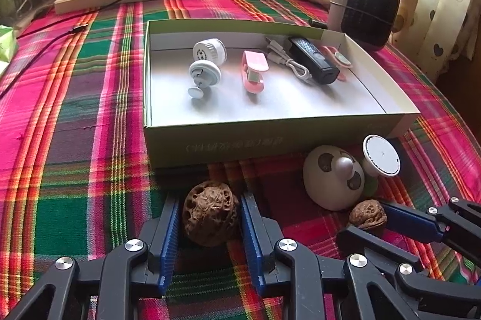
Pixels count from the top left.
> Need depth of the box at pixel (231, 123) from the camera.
About 12.0 cm.
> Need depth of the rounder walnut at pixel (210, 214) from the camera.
About 10.1 cm.
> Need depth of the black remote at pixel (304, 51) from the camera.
About 21.7 cm.
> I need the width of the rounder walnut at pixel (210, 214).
About 2.7 cm.
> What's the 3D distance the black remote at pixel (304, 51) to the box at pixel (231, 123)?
About 15.4 cm.
